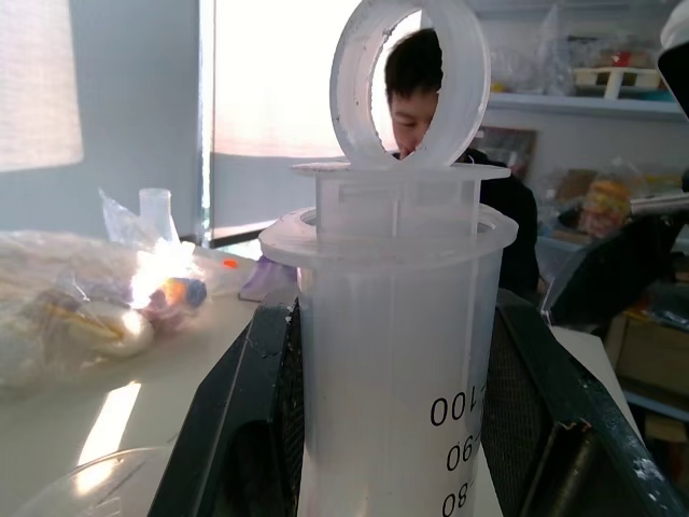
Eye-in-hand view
### Report the depth value at the spot at (543,400).
6.2 centimeters

### Is the distance from the camera to the spot at (494,387) smaller than the distance from the camera to the spot at (30,355)? Reply YES or NO.
YES

### How far from the spot at (292,259) is the spot at (30,355)?
42.9 centimeters

